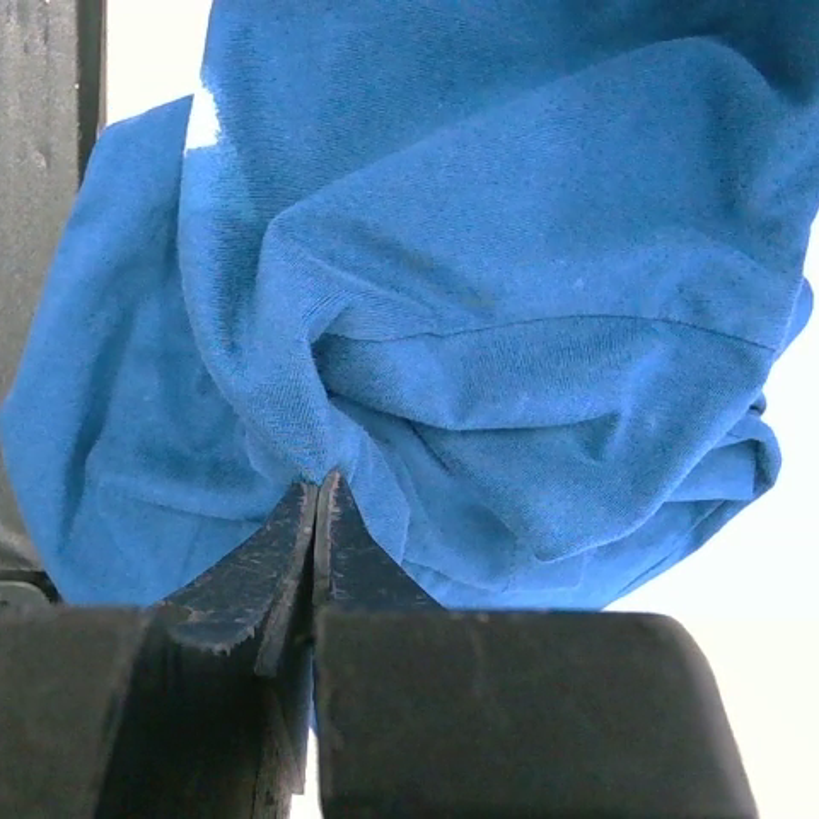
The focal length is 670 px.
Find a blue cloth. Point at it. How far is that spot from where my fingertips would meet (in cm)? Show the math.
Where the fingertips would meet: at (320, 489), depth: about 14.9 cm
Blue cloth: at (464, 255), depth: about 16.3 cm
Forward = object depth - fingertip depth = 16.3 - 14.9 = 1.4 cm
Right of the fingertips: about 3.5 cm
Down from the fingertips: about -5.5 cm
Total distance = sqrt(forward^2 + right^2 + down^2) = sqrt(1.4^2 + 3.5^2 + (-5.5)^2) = 6.7 cm
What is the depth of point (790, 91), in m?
0.169
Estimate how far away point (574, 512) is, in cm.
17.5
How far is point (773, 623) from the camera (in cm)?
27.2
